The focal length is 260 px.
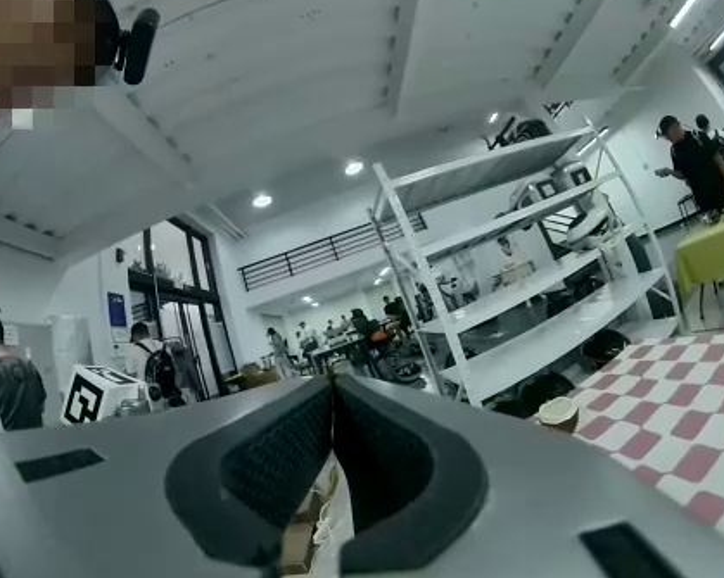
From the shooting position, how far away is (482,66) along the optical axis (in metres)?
1.899

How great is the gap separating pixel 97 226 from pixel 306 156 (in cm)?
224.6

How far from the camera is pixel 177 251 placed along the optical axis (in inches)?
193.54

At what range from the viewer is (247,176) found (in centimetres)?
194.6

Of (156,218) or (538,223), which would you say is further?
(538,223)

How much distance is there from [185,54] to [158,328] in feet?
14.114

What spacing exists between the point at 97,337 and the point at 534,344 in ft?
13.986

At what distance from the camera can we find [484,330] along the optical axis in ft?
14.292

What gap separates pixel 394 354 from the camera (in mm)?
5183

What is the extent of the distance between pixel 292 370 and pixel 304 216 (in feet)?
13.224

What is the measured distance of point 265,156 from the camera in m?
1.952

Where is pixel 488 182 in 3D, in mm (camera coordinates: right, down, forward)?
(1069, -859, 1976)

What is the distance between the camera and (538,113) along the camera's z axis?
216.2cm

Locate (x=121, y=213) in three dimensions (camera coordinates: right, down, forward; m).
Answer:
(-2.295, -0.660, 1.838)

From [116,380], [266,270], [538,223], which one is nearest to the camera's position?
[116,380]

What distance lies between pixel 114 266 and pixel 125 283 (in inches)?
11.23

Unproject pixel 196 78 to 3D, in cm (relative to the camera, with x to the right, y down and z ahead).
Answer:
(-103.3, -130.9, 112.6)

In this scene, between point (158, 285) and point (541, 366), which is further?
point (158, 285)

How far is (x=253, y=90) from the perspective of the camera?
1418 mm

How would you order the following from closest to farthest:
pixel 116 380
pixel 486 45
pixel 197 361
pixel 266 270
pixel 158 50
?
1. pixel 116 380
2. pixel 158 50
3. pixel 486 45
4. pixel 197 361
5. pixel 266 270

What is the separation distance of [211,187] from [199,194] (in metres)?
0.146

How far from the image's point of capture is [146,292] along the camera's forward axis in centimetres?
377.1

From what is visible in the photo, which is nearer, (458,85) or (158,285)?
(458,85)
